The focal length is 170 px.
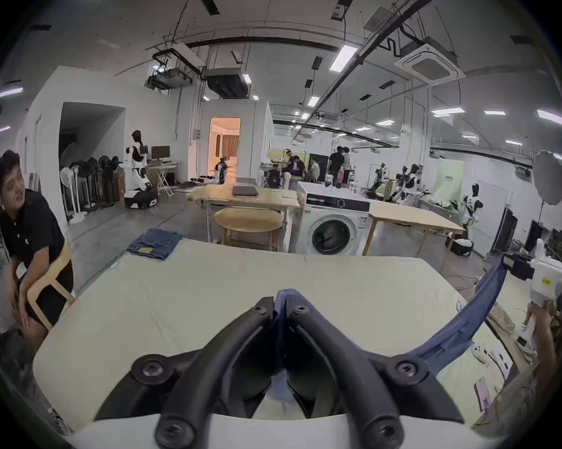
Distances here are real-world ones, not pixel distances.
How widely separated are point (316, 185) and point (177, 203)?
301.9 cm

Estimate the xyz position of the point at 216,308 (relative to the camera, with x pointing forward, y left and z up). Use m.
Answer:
(0.552, 0.231, -0.304)

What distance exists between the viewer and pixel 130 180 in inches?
128.56

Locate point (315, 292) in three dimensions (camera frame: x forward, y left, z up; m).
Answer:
(0.710, -0.149, -0.297)

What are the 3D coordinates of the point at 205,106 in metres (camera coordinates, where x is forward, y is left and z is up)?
(4.910, 2.680, 4.224)

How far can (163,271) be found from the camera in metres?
0.66

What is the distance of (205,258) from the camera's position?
2.718ft

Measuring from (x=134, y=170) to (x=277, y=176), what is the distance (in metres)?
2.79

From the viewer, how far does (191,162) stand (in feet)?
17.15

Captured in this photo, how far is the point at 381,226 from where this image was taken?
11.888 ft

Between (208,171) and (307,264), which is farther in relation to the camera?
(208,171)

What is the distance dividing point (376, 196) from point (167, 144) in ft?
24.98

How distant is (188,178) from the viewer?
202.90 inches

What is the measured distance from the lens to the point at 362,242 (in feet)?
5.05

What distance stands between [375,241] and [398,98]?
6.50m

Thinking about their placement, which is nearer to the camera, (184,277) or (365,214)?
(184,277)

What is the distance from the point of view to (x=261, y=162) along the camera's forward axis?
5843 millimetres

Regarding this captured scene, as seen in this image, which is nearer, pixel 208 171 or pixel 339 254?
pixel 339 254

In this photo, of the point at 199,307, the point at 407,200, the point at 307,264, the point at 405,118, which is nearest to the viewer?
the point at 199,307

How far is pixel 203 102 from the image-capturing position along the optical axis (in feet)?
15.79

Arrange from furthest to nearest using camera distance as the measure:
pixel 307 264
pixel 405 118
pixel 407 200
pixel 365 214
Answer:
pixel 405 118, pixel 407 200, pixel 365 214, pixel 307 264

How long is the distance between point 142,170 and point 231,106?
4046 mm

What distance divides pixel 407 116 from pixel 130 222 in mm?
8703
